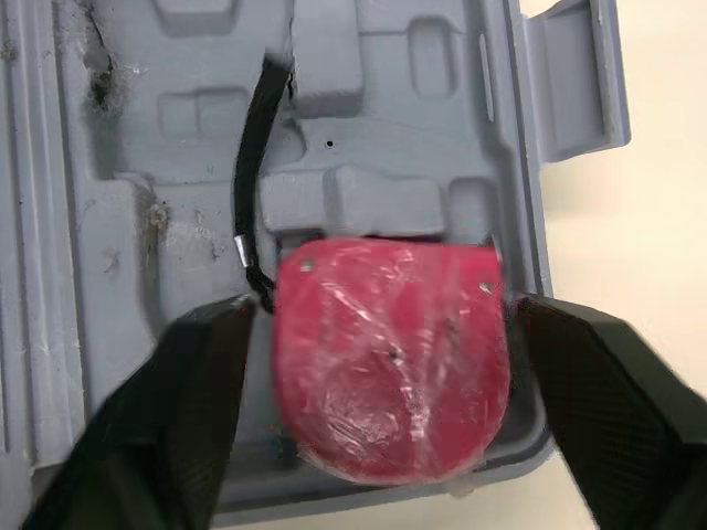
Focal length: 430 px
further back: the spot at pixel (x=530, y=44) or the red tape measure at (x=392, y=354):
the spot at pixel (x=530, y=44)
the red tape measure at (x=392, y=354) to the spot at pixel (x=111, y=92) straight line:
9.9 cm
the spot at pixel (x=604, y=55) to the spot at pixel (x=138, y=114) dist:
12.0 cm
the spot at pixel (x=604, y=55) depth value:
10.2 cm
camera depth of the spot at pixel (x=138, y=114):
11.6 cm
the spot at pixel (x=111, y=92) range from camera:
11.2 cm
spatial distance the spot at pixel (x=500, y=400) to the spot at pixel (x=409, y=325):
2.7 cm
